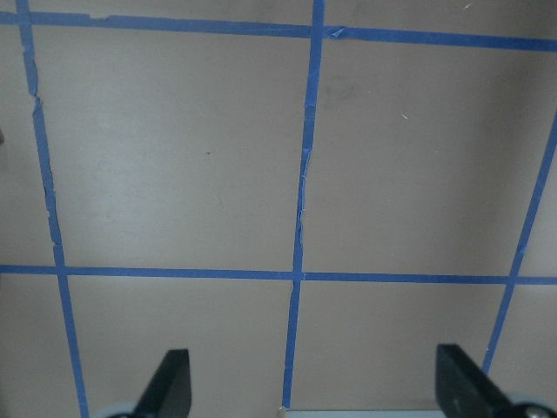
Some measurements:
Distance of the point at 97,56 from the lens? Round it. Roughly 0.34 m from the viewpoint.
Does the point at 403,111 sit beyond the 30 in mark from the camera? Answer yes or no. No.
